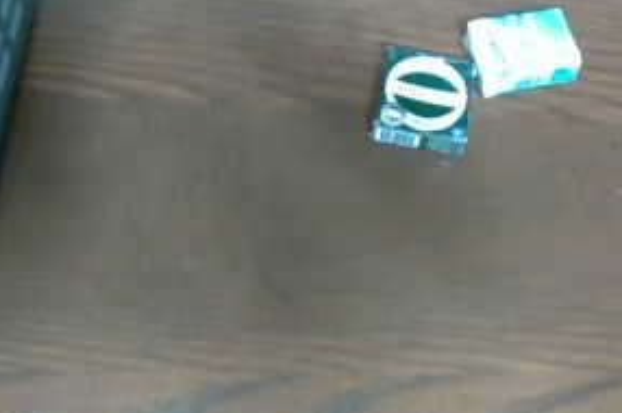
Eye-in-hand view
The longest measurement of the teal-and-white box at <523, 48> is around 0.076 meters.
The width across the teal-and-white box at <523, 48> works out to 0.053 meters.
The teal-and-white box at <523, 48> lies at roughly 0.493 meters from the camera.
